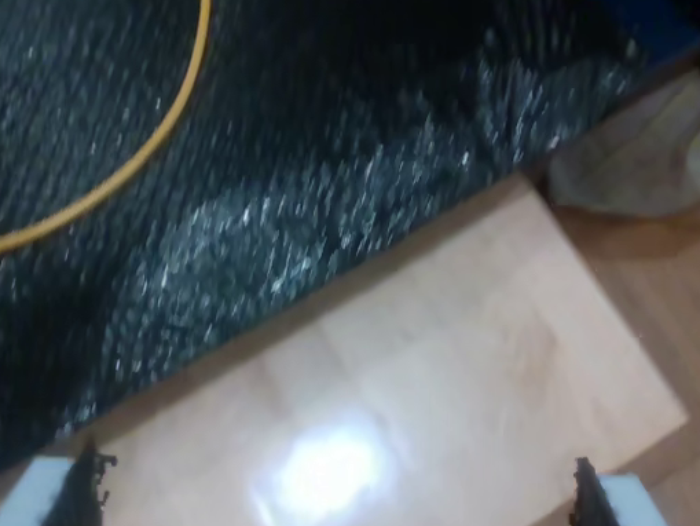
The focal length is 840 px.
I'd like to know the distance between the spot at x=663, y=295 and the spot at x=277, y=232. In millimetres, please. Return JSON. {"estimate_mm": 471}
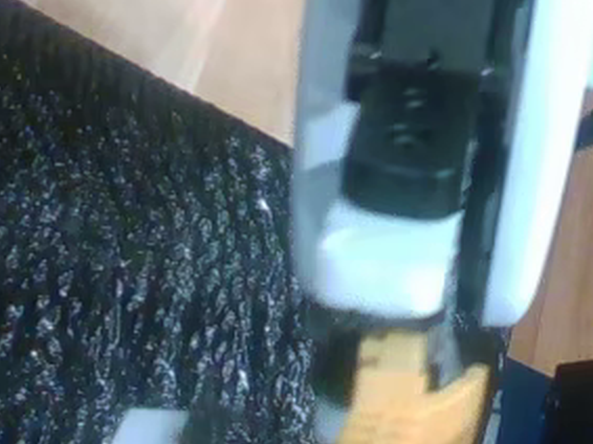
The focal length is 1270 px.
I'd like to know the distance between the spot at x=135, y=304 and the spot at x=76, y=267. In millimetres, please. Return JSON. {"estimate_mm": 28}
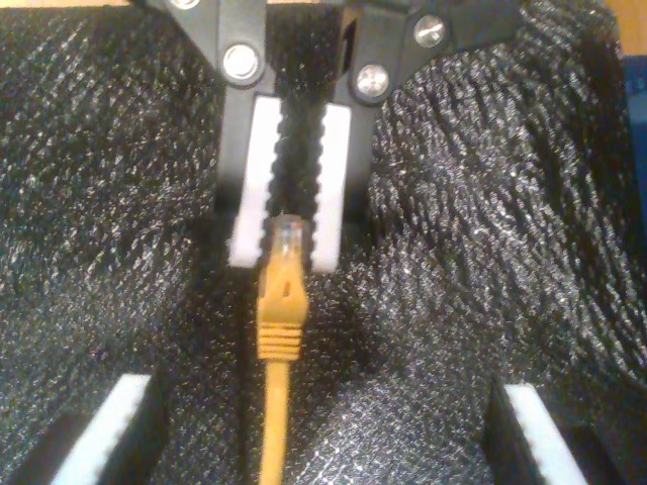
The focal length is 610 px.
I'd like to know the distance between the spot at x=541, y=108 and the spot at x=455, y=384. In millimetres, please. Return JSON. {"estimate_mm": 198}
